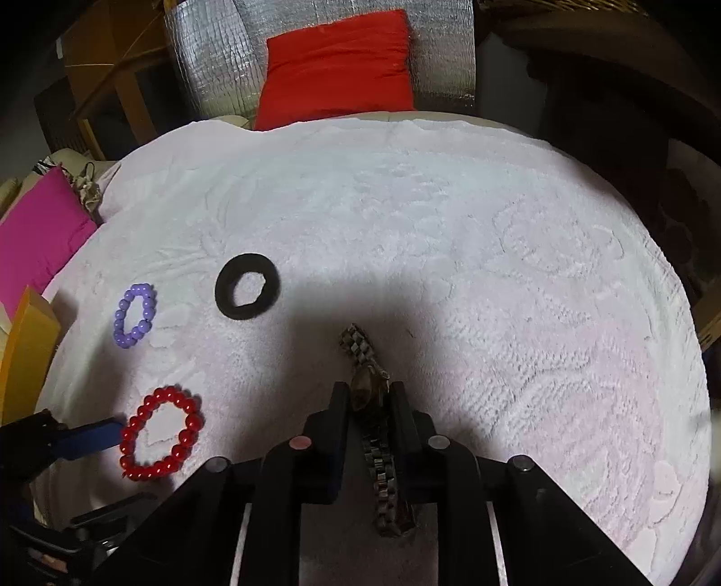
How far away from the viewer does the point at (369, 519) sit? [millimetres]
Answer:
Approx. 91 millimetres.
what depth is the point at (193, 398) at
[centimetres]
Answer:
Approx. 12.8 centimetres.
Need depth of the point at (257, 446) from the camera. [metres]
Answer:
Approx. 0.113 metres.
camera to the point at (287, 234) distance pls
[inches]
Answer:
Approx. 7.6 inches.
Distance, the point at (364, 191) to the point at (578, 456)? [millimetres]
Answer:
Approx. 233 millimetres.
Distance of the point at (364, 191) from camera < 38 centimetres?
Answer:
Yep.
